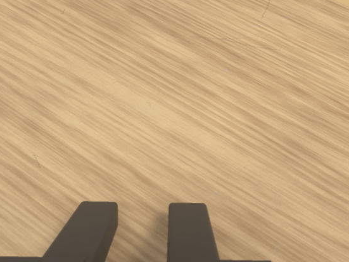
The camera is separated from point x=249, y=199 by 13 cm.
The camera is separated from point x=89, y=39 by 17 cm.
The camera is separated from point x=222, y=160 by 14 cm.
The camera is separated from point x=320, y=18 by 19 cm.
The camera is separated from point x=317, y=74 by 17 cm.
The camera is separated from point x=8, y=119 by 14 cm.
